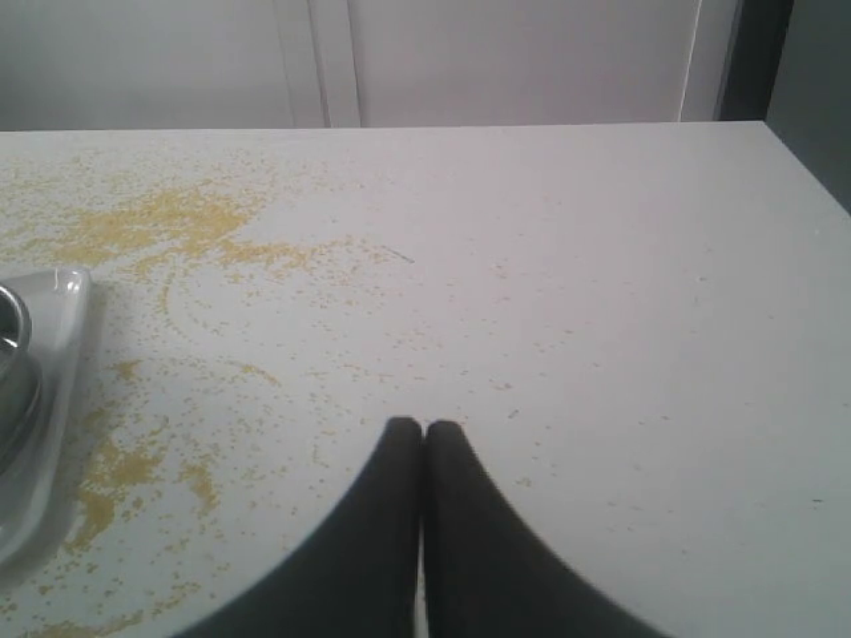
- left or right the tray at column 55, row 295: Left.
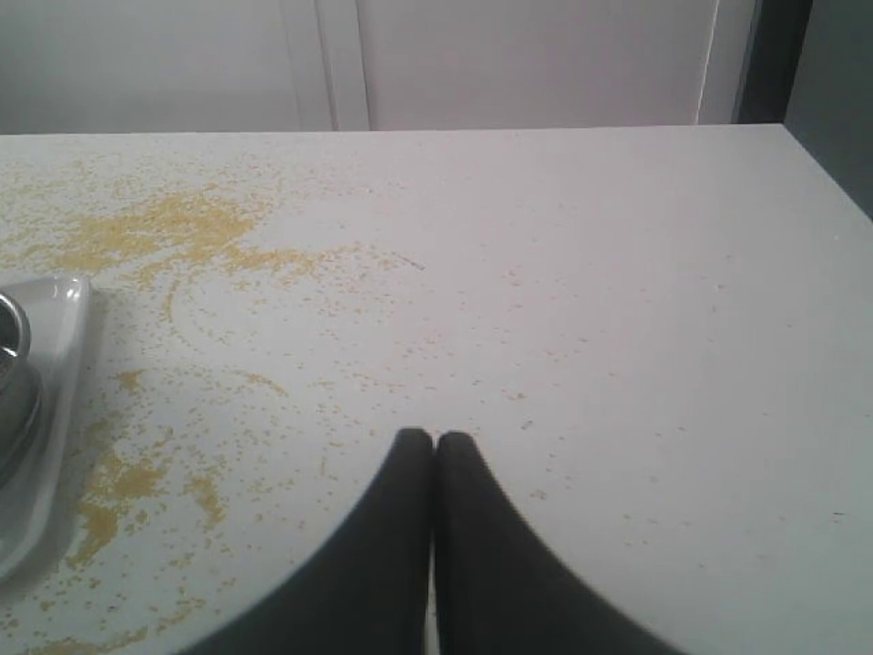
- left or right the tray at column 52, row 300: Left.
